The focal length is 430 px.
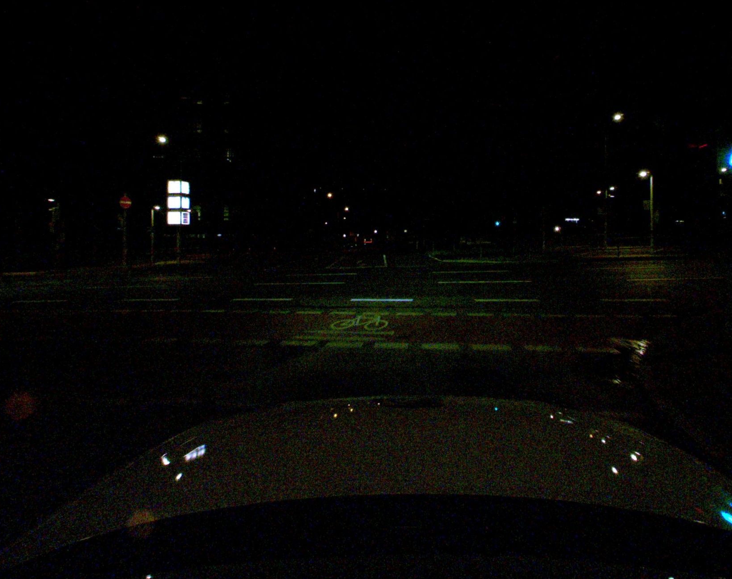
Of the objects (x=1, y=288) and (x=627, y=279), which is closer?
(x=627, y=279)

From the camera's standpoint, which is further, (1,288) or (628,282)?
(1,288)

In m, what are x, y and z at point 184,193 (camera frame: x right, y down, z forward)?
(-9.58, -5.08, 23.39)

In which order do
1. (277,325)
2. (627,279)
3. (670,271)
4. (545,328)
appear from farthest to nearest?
(670,271) > (627,279) > (277,325) > (545,328)

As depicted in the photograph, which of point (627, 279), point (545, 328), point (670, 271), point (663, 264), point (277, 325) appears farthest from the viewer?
point (663, 264)

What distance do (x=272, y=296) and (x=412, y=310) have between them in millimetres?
4126

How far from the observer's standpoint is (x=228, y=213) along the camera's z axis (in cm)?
6528

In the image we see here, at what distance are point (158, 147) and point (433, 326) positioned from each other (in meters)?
61.1

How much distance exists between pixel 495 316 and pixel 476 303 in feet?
5.79

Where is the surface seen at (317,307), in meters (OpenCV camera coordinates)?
(-1.04, 0.37, 9.72)

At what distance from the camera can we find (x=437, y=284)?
43.6 feet

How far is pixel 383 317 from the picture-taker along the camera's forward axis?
829 centimetres

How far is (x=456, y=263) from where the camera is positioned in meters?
20.5

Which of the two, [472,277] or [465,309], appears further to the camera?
[472,277]

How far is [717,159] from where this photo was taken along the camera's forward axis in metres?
5.27

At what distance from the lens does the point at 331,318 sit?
27.1 ft

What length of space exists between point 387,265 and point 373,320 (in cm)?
1340

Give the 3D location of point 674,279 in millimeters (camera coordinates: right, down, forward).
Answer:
(9554, -267, 12713)

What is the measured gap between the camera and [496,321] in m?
7.65

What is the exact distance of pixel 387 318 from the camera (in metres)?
8.19

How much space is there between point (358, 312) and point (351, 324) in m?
1.12

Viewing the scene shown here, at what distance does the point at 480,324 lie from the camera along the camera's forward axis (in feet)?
24.7

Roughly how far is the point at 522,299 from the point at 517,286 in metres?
2.33
